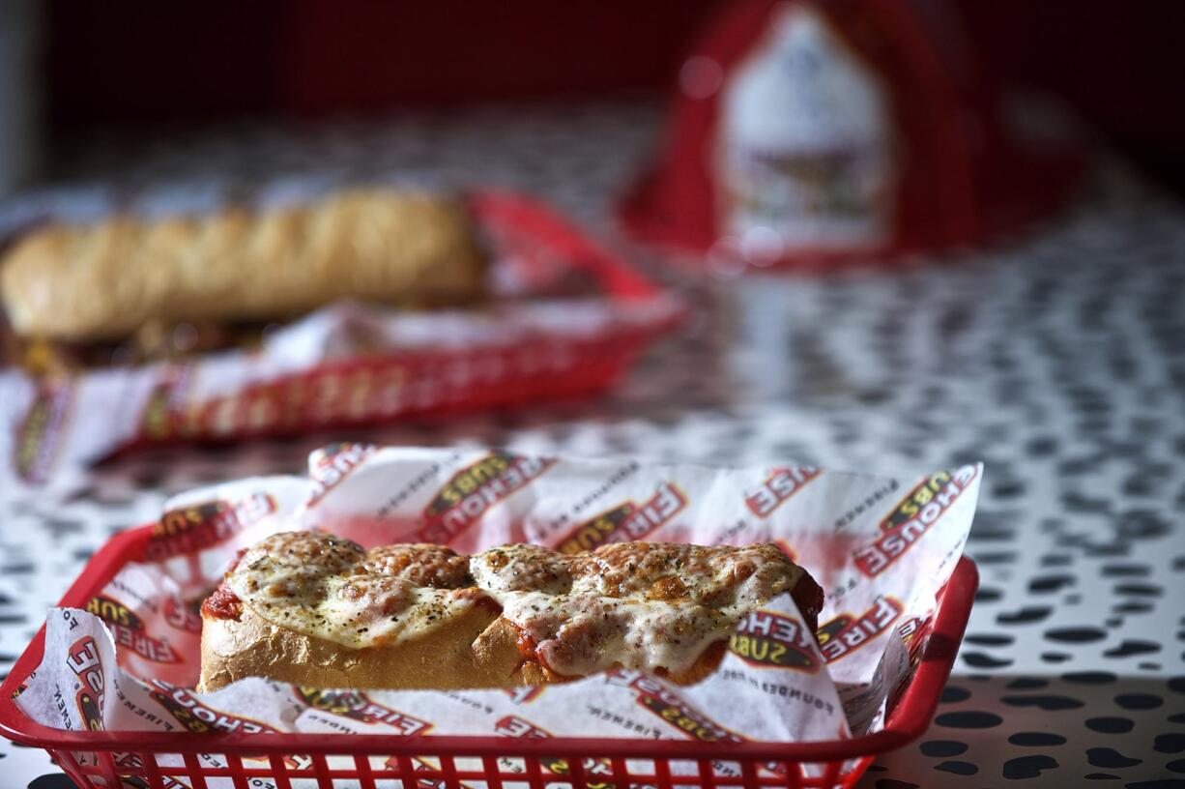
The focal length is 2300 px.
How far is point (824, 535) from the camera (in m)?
0.702
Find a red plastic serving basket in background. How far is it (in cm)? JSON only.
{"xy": [446, 365], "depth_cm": 95.4}
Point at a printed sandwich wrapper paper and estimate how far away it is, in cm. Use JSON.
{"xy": [544, 509], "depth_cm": 71.9}
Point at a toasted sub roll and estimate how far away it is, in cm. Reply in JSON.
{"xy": [482, 613], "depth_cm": 63.9}
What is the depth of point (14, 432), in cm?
90.4
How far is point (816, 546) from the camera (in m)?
0.701
